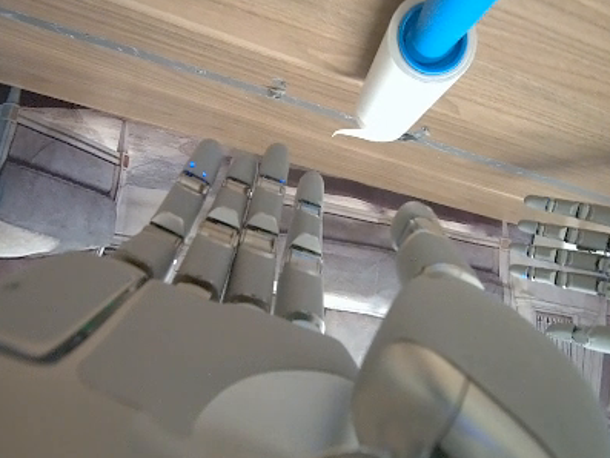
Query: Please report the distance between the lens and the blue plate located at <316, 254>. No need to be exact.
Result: no blue plate in this image
